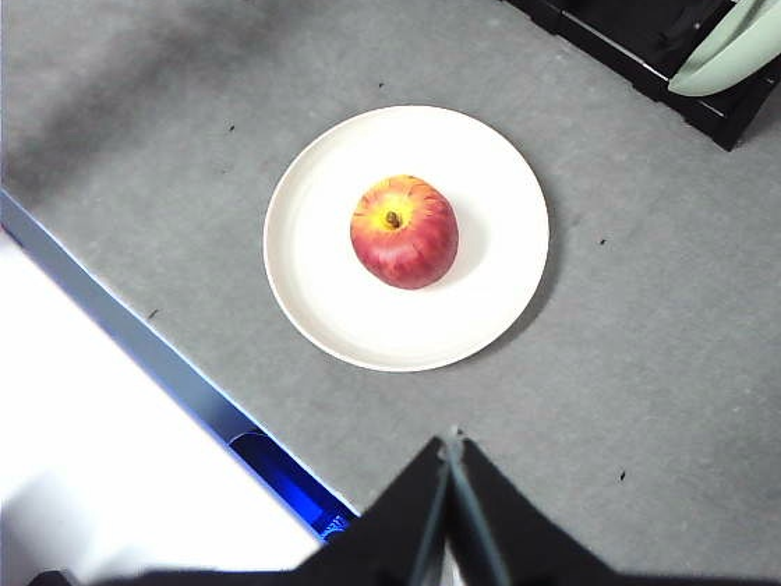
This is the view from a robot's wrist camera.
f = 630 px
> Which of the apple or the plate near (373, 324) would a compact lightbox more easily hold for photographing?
the apple
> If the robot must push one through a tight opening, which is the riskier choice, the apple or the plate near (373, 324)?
the plate
